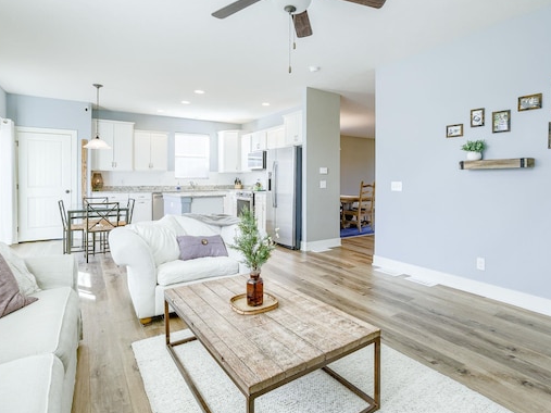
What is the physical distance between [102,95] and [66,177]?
5.79 ft

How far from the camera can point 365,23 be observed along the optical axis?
10.2ft

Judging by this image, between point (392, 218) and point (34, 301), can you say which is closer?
point (34, 301)

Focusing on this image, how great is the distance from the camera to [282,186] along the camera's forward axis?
19.1 ft

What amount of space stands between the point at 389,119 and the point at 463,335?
2.80m

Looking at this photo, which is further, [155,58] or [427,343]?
[155,58]

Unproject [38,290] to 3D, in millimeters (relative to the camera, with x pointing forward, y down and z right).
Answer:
(2201, 532, -1496)

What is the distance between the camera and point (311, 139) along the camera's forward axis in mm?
5387

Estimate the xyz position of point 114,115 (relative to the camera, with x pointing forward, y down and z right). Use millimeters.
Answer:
(7238, -1953, -3423)

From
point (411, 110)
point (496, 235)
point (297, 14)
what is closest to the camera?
point (297, 14)

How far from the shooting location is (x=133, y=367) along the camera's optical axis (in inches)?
84.6

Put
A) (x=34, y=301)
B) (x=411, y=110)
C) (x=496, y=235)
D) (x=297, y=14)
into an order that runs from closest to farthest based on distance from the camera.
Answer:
1. (x=34, y=301)
2. (x=297, y=14)
3. (x=496, y=235)
4. (x=411, y=110)

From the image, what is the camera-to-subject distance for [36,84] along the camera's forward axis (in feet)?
17.8

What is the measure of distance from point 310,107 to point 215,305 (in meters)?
4.13

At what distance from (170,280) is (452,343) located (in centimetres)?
222

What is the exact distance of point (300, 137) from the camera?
19.1 feet

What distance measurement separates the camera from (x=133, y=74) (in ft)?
15.7

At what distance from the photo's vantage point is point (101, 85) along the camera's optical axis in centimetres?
535

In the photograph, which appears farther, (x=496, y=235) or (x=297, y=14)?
(x=496, y=235)

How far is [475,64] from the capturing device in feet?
10.7

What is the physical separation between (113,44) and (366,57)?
116 inches

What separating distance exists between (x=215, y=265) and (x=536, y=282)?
2.92m

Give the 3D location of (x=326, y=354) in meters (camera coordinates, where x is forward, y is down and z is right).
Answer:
(1.44, 0.65, 0.23)
